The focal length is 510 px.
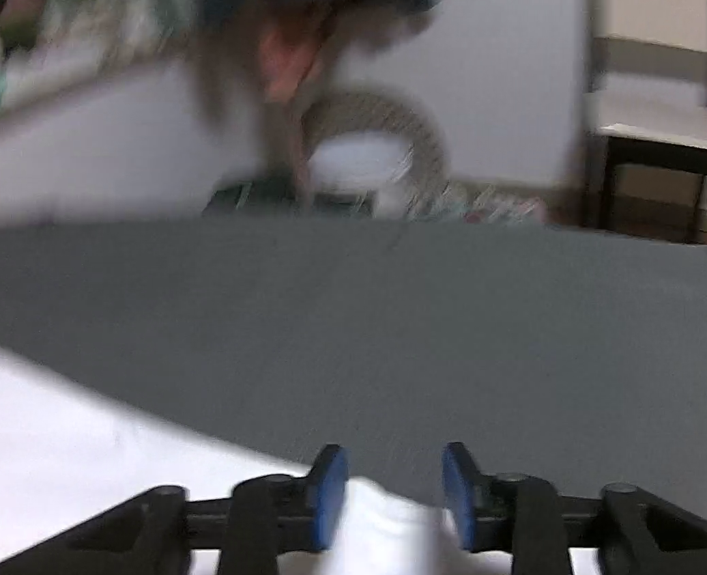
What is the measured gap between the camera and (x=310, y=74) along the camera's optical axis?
121.7 cm

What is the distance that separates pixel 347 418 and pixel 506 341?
0.10 m

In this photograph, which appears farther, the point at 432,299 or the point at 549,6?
the point at 549,6

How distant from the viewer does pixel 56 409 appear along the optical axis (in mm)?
255

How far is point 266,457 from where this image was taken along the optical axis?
0.738 ft

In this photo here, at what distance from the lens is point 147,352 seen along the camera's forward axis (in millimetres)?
303

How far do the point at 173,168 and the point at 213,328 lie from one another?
3.383ft

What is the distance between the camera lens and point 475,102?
137.6 centimetres

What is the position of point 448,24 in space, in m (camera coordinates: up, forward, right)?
(0.738, 1.267, 0.248)

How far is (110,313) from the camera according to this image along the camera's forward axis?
1.139 ft

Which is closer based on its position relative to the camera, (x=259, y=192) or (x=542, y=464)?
(x=542, y=464)

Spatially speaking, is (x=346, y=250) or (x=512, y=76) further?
(x=512, y=76)

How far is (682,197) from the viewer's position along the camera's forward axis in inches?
48.39

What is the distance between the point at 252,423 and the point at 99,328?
0.541 feet

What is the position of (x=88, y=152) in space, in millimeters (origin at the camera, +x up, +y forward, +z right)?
(294, 947, -562)

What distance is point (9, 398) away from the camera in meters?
0.27

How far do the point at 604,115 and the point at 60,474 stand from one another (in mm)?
1054
